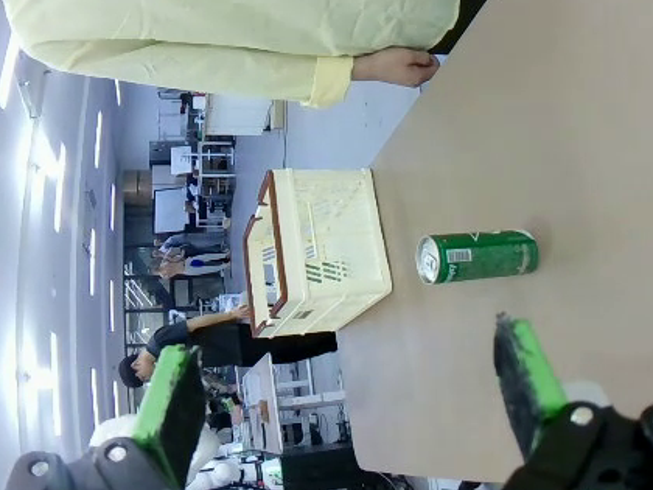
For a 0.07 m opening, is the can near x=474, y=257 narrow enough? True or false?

True

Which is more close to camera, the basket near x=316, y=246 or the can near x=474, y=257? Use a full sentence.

Of the two, the basket near x=316, y=246 and the can near x=474, y=257, the one nearest the camera is the can.

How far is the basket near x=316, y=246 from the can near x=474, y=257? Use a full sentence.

The straight-line distance between the basket near x=316, y=246 and the can near x=474, y=257 is 18.0 in.

